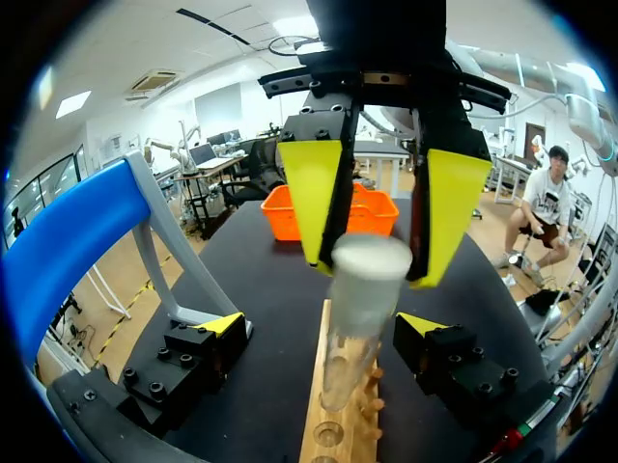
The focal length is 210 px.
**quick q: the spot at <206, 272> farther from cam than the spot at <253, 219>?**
No.

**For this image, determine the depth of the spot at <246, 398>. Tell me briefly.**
About 18.2 cm.

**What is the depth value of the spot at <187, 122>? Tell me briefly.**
Depth: 440.3 cm.

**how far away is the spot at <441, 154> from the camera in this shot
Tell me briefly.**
About 6.5 cm from the camera.

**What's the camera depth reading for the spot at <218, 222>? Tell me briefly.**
Approximately 223.9 cm.

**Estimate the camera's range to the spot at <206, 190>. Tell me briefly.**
About 236.7 cm.

